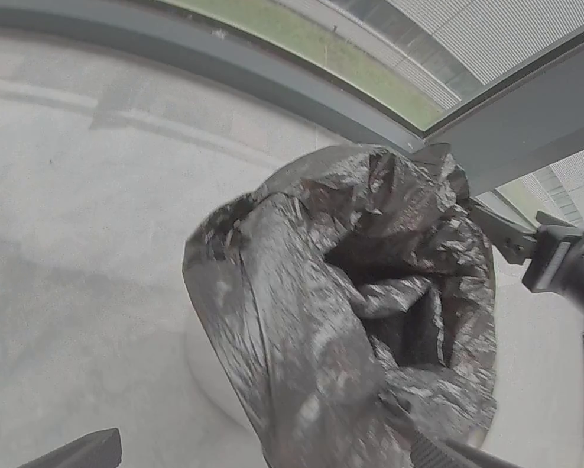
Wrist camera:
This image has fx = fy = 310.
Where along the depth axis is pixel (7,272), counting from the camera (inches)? Roughly 9.4 inches.
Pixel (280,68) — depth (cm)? 48.4 centimeters from the camera.
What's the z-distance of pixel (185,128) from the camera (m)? Close to 0.407 meters.
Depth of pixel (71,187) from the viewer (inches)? Around 11.9 inches.
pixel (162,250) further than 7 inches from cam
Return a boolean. true
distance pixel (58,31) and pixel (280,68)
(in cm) Roughly 34.8 centimeters.
